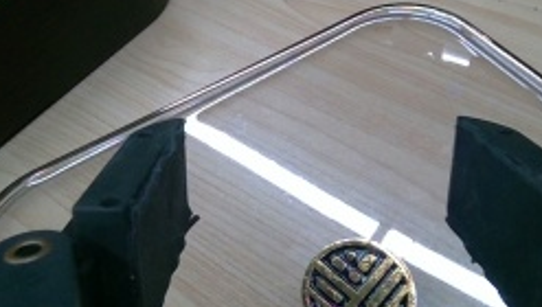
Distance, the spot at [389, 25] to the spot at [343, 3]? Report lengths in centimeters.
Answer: Roughly 3.1 cm in a straight line.
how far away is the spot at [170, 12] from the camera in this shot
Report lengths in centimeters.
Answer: Approximately 27.8 cm.
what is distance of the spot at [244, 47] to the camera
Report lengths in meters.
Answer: Around 0.252 m.
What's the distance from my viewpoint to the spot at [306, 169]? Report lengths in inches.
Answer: It's roughly 8.0 in from the lens.
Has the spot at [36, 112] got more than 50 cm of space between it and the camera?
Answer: No.
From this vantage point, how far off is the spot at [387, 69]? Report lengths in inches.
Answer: The camera is 9.0 in from the spot at [387, 69].
